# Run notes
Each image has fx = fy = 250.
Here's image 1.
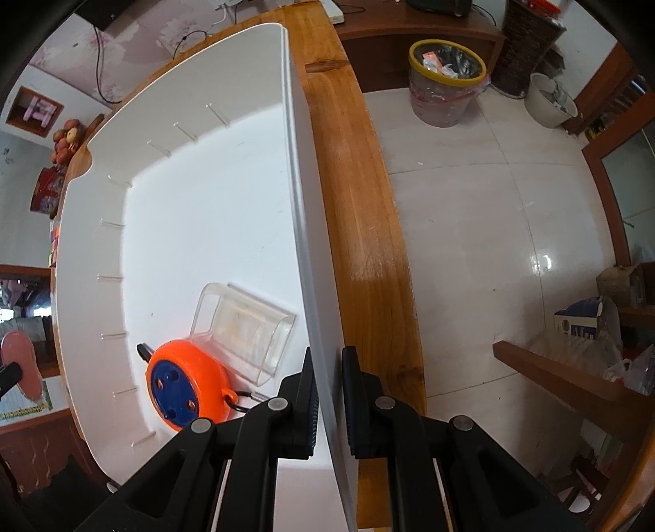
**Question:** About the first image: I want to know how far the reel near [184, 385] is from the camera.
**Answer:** 5.6 in

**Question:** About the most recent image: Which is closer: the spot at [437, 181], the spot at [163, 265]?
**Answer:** the spot at [163, 265]

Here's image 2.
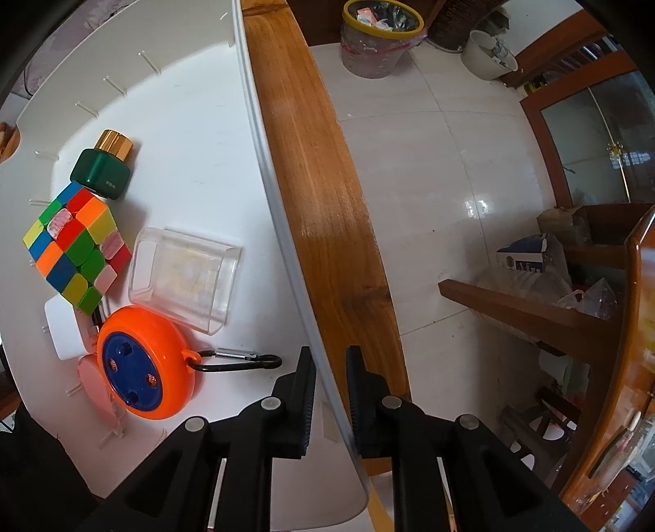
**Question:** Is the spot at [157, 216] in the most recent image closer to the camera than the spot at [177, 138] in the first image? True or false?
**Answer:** true

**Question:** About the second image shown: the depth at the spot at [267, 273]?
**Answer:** 5.5 in

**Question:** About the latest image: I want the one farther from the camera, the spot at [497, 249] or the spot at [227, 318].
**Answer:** the spot at [497, 249]

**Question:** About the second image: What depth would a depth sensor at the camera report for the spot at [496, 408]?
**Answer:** 40.4 in

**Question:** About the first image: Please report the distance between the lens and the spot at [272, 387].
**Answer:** 6.5 in

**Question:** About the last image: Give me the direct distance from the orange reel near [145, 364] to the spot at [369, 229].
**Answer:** 6.1 in

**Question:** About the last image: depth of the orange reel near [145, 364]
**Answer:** 4.3 in

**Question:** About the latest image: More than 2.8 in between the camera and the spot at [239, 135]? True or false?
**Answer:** true

